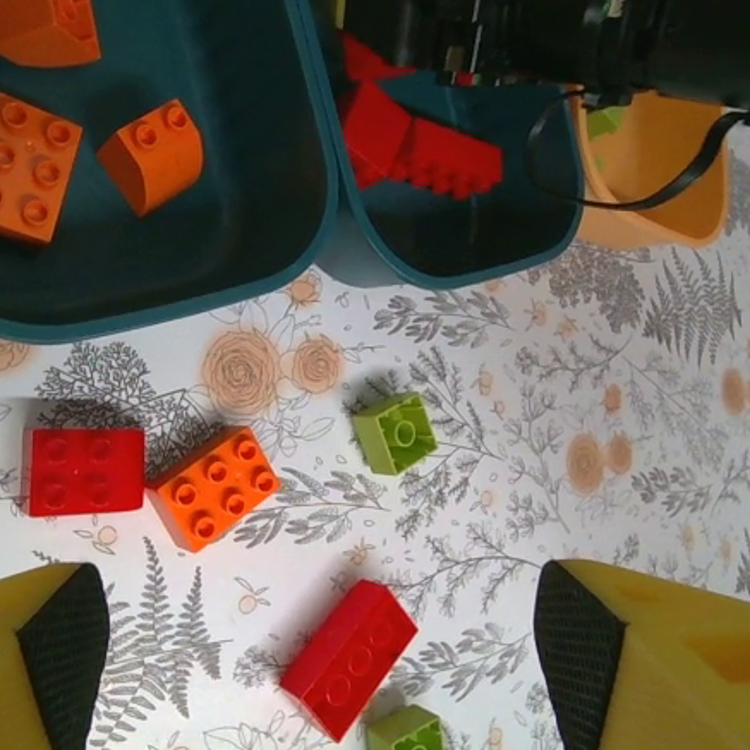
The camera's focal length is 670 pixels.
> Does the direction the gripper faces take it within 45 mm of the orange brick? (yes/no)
No
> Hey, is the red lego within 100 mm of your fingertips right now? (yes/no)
No
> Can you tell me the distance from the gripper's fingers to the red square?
About 176 mm
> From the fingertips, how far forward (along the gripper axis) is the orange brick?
About 153 mm
